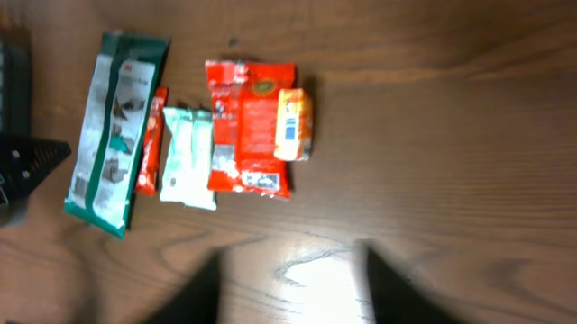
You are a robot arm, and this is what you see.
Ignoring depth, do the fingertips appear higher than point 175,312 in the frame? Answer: yes
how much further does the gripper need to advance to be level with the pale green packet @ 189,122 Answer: 11.4 in
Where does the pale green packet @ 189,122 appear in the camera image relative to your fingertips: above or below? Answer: above
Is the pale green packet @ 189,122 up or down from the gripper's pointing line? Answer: down
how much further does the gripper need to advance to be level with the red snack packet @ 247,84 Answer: 11.2 in
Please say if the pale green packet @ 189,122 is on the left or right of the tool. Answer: left
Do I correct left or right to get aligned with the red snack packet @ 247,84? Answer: left
